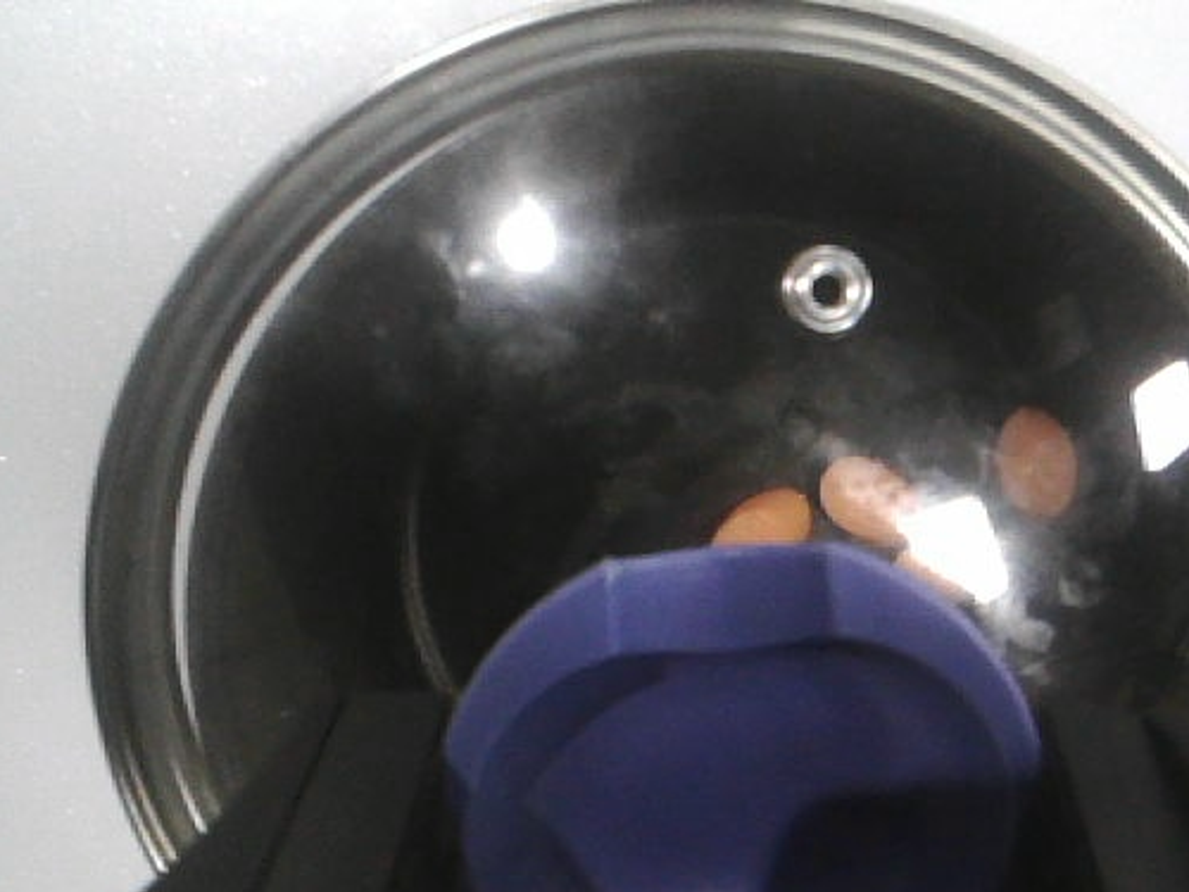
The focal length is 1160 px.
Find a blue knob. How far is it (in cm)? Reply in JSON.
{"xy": [745, 767], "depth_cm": 9.9}
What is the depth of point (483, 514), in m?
0.256
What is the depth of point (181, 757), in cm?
16.3
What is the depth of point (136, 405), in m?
0.155
